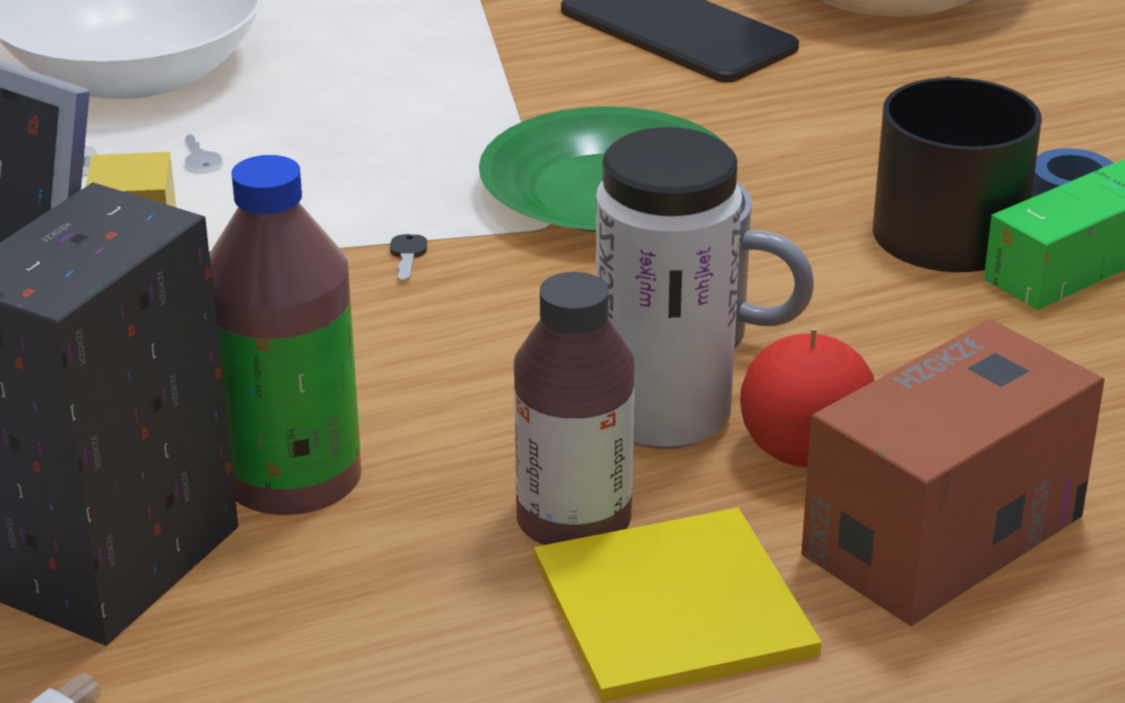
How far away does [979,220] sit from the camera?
1.17 metres

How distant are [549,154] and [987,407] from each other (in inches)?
16.33

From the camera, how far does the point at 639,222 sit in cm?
98.3

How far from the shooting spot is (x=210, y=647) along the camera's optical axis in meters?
0.93

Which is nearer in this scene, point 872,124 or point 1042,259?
point 1042,259

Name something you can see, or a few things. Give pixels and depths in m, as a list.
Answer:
- bowl (125, 39): 1.425 m
- bottle (573, 416): 0.948 m

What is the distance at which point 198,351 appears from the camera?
93.4 centimetres

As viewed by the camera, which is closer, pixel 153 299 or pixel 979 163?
pixel 153 299

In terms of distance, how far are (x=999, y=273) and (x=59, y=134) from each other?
513 mm

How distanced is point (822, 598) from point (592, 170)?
0.40 metres

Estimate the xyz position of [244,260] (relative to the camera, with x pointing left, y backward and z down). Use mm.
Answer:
(138, -950, -40)

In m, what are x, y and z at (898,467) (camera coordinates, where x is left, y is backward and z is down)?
(-0.140, -0.911, 0.048)

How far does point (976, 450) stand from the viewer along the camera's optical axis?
91.9 centimetres

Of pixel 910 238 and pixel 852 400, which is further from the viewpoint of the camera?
pixel 910 238

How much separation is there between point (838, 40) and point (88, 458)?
0.71 meters

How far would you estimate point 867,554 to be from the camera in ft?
3.11

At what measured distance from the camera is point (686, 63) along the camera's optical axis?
4.581 feet

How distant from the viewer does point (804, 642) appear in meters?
0.92
